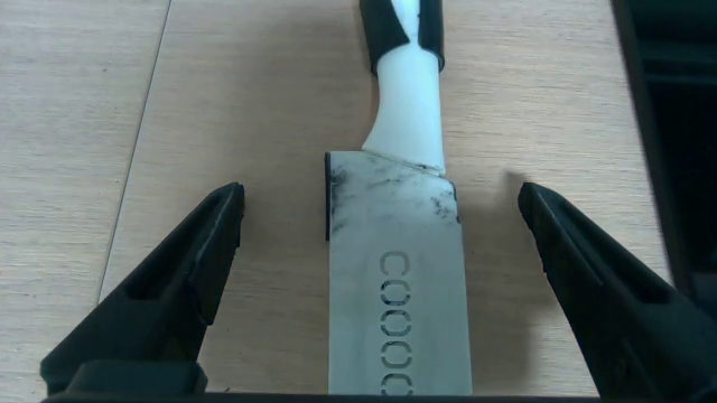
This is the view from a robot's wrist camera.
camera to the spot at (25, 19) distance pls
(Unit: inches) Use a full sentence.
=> In this image, the depth of the spot at (25, 19) is roughly 5.7 inches.
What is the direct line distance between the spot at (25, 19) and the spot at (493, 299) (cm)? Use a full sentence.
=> The spot at (25, 19) and the spot at (493, 299) sit about 20.7 centimetres from each other.
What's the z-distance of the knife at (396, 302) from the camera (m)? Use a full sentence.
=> The knife at (396, 302) is at a depth of 0.105 metres.
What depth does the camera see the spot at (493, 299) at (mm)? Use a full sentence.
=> The spot at (493, 299) appears at a camera distance of 121 millimetres.
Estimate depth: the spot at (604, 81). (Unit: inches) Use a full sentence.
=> From the lens, the spot at (604, 81) is about 5.6 inches away.
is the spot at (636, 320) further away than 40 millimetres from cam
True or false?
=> True
